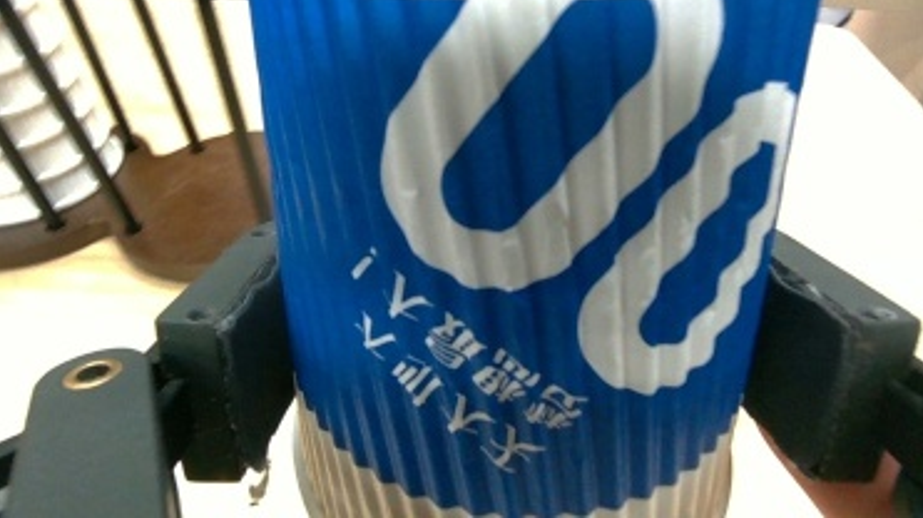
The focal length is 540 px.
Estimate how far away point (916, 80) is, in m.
1.50
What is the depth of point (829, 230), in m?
0.25
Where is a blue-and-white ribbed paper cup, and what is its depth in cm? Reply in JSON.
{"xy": [531, 75], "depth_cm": 4.3}
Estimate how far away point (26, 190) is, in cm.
23.2
